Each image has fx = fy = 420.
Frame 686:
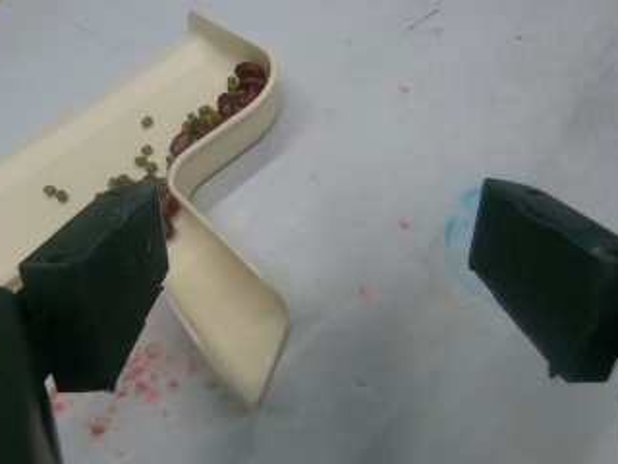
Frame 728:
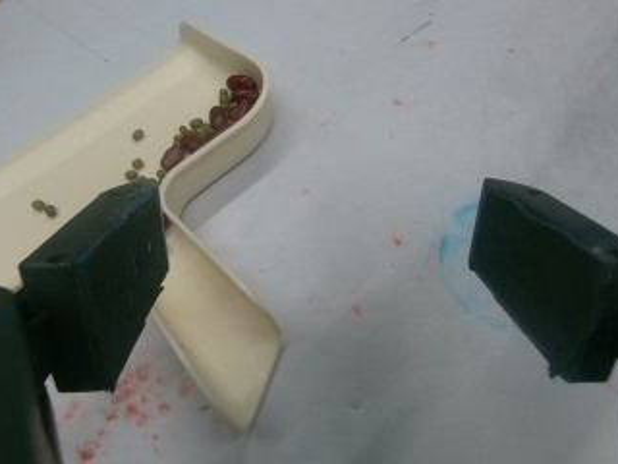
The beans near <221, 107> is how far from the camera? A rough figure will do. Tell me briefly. Looks like 20 centimetres.
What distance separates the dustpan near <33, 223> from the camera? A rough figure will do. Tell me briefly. It's roughly 18 centimetres from the lens.
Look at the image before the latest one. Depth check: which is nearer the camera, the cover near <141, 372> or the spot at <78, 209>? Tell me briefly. That would be the cover near <141, 372>.
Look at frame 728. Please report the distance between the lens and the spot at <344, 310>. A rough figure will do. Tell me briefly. 14 centimetres from the camera.
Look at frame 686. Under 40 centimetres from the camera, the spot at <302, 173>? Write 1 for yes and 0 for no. 1
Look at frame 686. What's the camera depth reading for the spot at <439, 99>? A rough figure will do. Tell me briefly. Approximately 18 centimetres.
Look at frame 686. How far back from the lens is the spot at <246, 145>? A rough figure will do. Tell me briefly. I'd estimate 18 centimetres.
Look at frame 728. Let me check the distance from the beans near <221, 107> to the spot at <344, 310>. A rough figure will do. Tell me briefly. Just about 11 centimetres.
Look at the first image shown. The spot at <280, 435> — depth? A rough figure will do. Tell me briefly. 12 centimetres, roughly.
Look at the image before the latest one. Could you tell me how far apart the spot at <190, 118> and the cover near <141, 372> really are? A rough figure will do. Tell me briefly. Around 12 centimetres, point to point.
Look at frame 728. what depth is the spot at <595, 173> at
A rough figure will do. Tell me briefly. The camera is 15 centimetres from the spot at <595, 173>.
